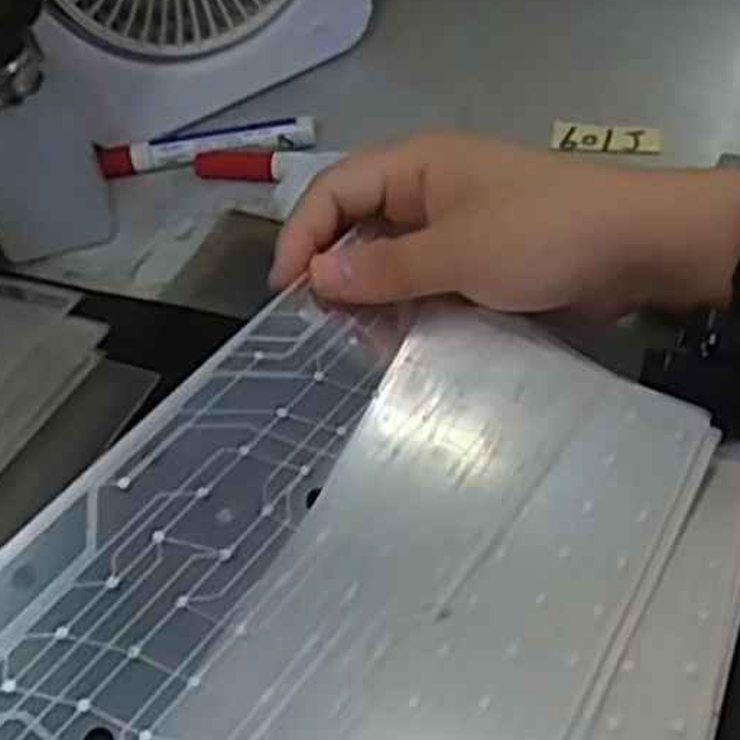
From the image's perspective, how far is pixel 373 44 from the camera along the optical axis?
63.6 centimetres

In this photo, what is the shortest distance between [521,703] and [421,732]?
0.099ft

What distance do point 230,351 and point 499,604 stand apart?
0.399 feet

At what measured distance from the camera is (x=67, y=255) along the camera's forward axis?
53.1 centimetres

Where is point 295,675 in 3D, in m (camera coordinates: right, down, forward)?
(-0.021, 0.090, 0.317)

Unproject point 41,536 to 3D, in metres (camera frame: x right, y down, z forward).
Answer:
(-0.096, 0.049, 0.317)

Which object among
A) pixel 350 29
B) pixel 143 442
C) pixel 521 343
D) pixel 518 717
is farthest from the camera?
pixel 350 29

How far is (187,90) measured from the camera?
1.927ft

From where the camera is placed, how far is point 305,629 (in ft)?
1.060

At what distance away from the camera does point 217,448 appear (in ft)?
1.118

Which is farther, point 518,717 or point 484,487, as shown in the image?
point 484,487

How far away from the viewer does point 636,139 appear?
528 mm

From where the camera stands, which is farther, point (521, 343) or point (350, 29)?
point (350, 29)

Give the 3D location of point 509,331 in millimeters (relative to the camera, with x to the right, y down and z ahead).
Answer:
(52, -14, 378)

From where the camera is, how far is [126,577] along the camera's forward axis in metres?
0.319

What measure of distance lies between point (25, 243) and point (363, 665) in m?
0.303

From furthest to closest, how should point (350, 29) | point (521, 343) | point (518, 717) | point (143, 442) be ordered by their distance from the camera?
point (350, 29) → point (521, 343) → point (143, 442) → point (518, 717)

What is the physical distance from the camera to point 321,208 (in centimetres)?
36.8

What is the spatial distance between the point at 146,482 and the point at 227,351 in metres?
0.051

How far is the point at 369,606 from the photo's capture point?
1.083 feet

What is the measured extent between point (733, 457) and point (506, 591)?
9.8 cm

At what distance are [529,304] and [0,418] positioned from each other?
0.227 m
